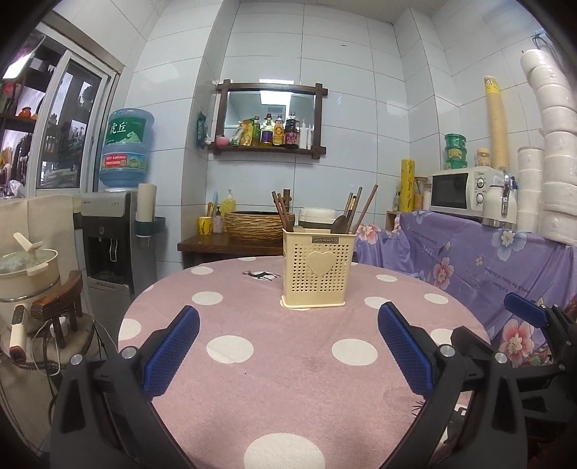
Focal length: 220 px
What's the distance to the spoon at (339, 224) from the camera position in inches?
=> 18.0 inches
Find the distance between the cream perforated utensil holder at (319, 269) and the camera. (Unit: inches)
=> 16.6 inches
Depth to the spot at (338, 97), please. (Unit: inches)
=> 52.0 inches
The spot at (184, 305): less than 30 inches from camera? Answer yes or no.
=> yes
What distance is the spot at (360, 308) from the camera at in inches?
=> 17.1 inches
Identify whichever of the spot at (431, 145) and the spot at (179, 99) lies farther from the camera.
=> the spot at (431, 145)
